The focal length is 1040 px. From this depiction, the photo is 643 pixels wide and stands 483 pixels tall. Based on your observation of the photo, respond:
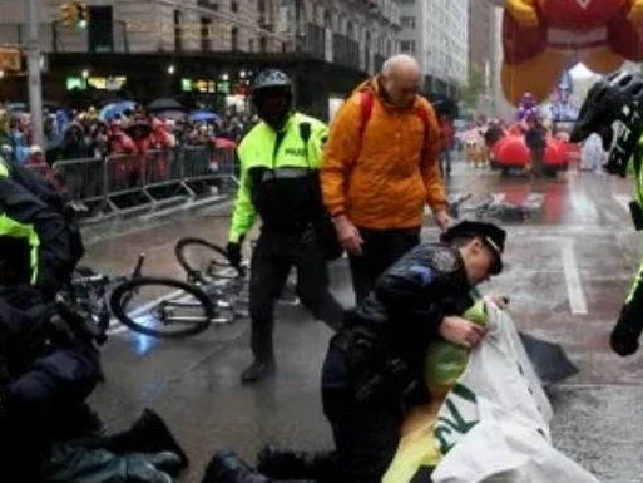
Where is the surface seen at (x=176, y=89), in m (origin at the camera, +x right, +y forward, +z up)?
(-6.25, 46.11, 6.59)

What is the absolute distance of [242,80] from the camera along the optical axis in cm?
4870

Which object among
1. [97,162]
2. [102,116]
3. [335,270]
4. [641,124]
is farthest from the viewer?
[102,116]

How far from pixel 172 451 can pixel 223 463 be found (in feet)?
3.05

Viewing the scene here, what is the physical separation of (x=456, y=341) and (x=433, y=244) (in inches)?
18.9

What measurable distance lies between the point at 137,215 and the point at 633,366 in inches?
472

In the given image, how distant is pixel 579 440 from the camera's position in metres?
5.49

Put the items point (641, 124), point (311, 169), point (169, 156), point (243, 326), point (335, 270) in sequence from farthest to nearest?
point (169, 156) > point (335, 270) > point (243, 326) > point (311, 169) > point (641, 124)

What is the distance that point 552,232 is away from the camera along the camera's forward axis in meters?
14.8

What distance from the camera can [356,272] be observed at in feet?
22.2

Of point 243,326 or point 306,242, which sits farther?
point 243,326

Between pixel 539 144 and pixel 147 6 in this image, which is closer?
pixel 539 144

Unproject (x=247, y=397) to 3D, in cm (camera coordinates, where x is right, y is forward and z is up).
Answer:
(-45, 653, -97)

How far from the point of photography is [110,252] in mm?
13181

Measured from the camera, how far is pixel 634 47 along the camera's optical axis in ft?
46.5

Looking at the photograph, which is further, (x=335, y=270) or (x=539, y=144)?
(x=539, y=144)

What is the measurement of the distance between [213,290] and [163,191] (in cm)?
1122

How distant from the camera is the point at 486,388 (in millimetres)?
4119

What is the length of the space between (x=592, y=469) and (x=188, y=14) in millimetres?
46269

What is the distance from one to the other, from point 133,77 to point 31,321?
138ft

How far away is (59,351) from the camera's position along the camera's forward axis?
4756mm

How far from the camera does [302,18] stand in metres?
64.4

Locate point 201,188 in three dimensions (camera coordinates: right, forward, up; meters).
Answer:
(-2.50, 22.24, 1.11)
